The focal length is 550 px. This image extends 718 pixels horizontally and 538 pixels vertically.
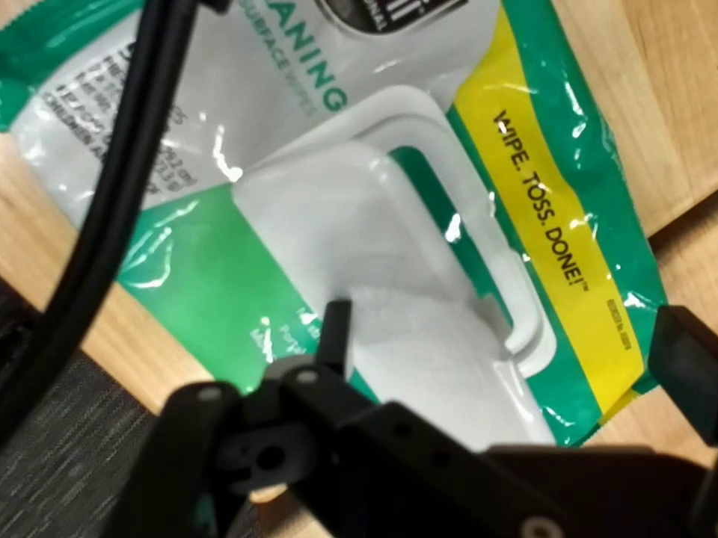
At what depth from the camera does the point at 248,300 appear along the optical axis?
174 mm

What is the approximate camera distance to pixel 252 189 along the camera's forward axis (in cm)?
16.1

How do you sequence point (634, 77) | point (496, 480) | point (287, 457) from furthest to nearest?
point (634, 77) → point (287, 457) → point (496, 480)

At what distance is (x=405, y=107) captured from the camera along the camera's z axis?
0.152m

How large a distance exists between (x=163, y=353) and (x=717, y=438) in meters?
0.184

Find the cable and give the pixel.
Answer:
(95, 254)

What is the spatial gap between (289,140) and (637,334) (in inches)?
5.47

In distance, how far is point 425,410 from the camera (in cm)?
19.1

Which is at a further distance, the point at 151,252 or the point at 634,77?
the point at 634,77

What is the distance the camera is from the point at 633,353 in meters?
0.196

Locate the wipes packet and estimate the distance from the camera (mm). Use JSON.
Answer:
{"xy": [225, 254], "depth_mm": 169}

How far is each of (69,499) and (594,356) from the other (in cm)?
147.8

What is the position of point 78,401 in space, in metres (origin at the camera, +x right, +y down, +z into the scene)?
(-0.613, 0.293, 1.269)

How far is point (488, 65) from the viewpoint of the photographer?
0.151 metres

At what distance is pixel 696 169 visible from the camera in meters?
0.228

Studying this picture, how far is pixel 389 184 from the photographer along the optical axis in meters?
0.159

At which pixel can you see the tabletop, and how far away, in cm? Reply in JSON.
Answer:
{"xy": [660, 98], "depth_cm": 21.3}

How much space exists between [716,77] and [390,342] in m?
0.175

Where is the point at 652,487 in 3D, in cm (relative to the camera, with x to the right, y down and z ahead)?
(4.7, 3.5, 8.4)

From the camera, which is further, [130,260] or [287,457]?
[130,260]
